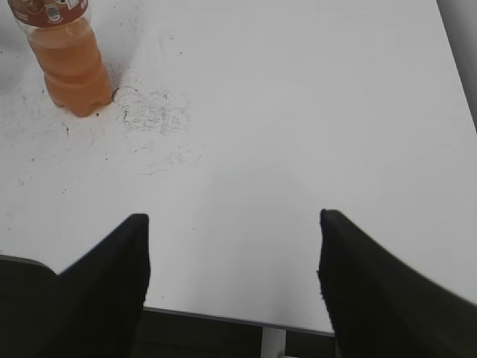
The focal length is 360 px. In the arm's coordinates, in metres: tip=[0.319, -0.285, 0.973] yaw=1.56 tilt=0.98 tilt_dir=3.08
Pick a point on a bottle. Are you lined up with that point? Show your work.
Bottle: at (55, 25)
Spot straight below the gripper: (214, 329)
Offset right in the picture ≈ -0.131 m
Offset up in the picture ≈ 0.205 m
Picture right, in the arm's axes = (cos(yaw), sin(yaw)) = (cos(1.56), sin(1.56)) = (0.011, 1.000)
Picture up, in the arm's axes = (-sin(yaw), cos(yaw)) = (-1.000, 0.011)
Move = offset right * picture right + offset up * picture up = -0.131 * (0.011, 1.000) + 0.205 * (-1.000, 0.011) = (-0.206, -0.129) m
Goal = tip + move = (0.319, -0.285) + (-0.206, -0.129) = (0.113, -0.414) m
Length of the move = sqrt((-0.206)^2 + (-0.129)^2) = 0.243 m
Lined up (within 0.02 m)? 0.243 >= 0.02, so no
